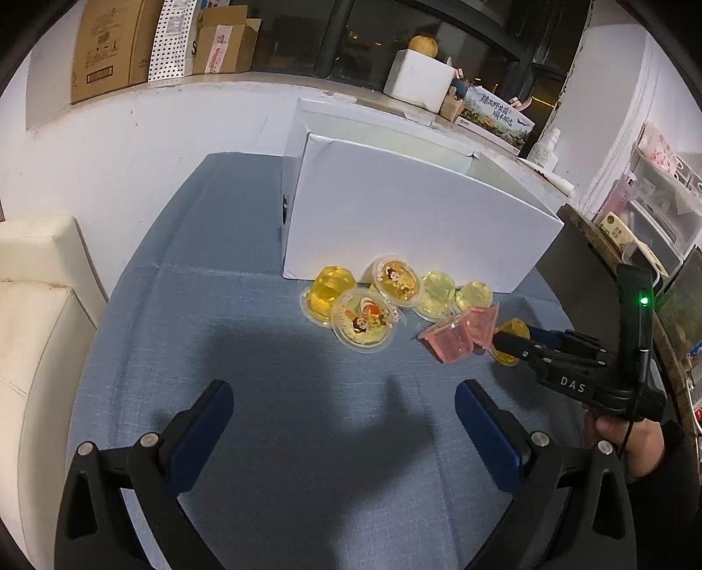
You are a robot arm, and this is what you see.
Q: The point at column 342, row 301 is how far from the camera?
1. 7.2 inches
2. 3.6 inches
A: 1
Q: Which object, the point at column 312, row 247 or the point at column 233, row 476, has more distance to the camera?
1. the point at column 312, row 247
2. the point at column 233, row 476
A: 1
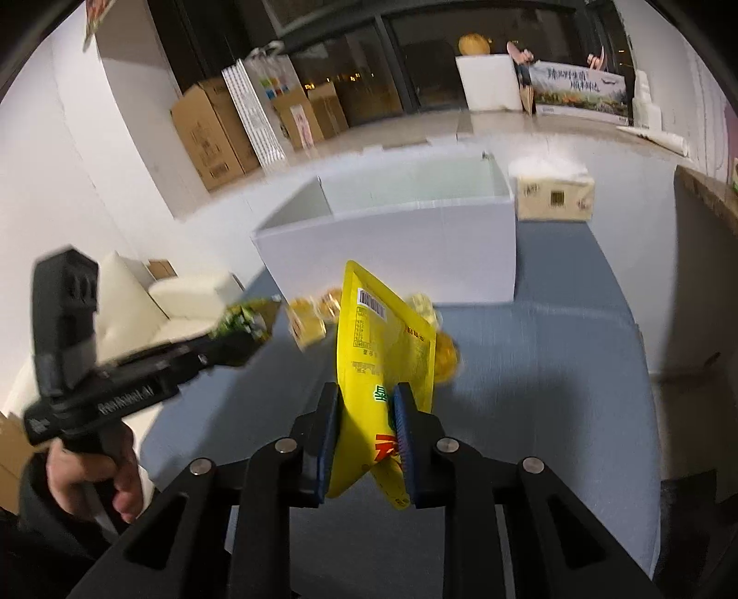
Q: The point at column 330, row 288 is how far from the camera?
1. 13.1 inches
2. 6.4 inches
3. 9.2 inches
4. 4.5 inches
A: 1
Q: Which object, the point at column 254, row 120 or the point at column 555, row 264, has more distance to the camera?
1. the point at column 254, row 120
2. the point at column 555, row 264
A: 1
